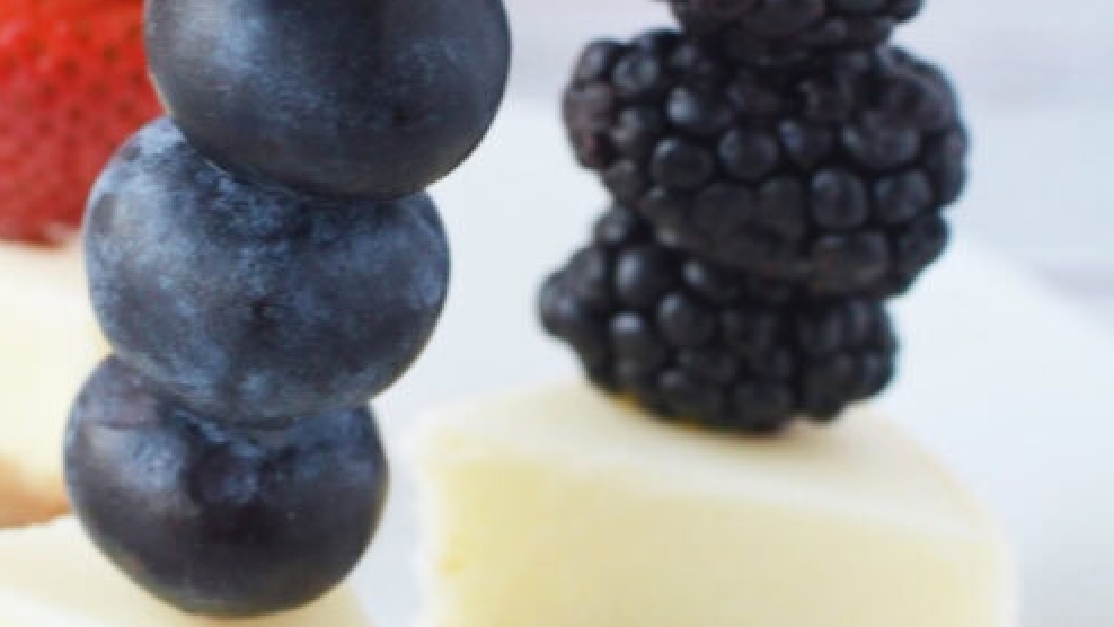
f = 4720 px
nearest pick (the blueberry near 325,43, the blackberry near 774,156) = the blueberry
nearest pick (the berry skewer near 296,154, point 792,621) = the berry skewer near 296,154
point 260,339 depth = 10 inches
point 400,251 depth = 10 inches
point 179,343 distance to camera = 10 inches
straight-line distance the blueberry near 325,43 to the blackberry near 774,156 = 2 inches
